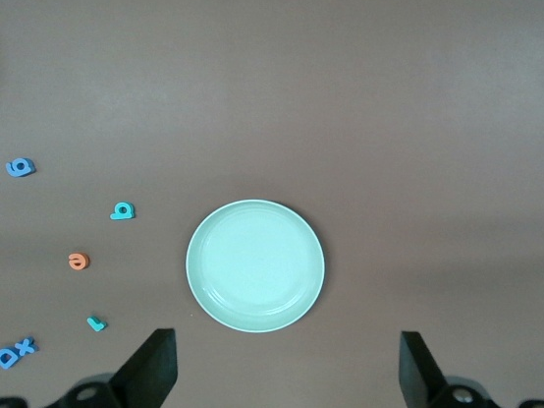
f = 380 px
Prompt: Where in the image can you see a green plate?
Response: 255,266

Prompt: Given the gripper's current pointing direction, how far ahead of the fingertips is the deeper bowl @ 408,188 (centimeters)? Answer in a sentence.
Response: I can't find the deeper bowl in this picture.

